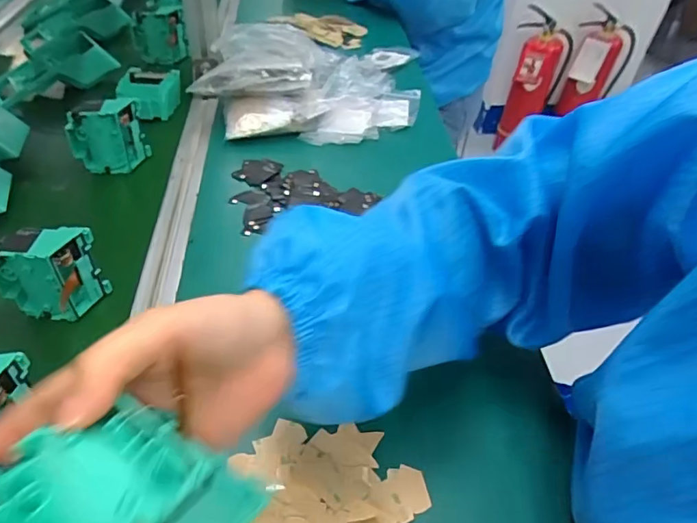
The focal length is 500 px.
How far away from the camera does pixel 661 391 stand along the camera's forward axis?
234mm

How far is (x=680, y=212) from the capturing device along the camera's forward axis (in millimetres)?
253

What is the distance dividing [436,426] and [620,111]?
21.4cm

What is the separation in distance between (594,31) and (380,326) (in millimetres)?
2081

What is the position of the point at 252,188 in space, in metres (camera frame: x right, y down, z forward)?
(-0.108, -0.078, 0.553)

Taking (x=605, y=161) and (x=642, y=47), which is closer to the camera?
(x=605, y=161)

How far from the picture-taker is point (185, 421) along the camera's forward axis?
0.210 meters

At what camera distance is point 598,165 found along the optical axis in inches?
10.93

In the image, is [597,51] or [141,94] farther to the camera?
[597,51]

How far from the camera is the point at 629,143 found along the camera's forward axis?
0.265 metres

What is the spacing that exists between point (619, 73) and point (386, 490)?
7.004 feet

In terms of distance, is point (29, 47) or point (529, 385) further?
point (29, 47)

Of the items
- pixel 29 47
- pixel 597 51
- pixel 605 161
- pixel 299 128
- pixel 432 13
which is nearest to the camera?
pixel 605 161

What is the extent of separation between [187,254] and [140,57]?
1.607 feet

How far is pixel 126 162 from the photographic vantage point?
22.54 inches

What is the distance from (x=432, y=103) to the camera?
3.719 feet

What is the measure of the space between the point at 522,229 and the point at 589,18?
78.74 inches

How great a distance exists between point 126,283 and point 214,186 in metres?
0.180

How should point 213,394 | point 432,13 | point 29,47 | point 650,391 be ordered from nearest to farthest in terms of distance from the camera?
point 213,394 → point 650,391 → point 29,47 → point 432,13

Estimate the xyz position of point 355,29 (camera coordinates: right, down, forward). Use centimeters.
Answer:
(0.2, -39.7, 93.7)

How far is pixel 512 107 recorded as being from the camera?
2044 mm

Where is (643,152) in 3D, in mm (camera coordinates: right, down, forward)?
(133, -48, 264)

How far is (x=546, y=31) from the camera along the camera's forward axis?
197.0 centimetres
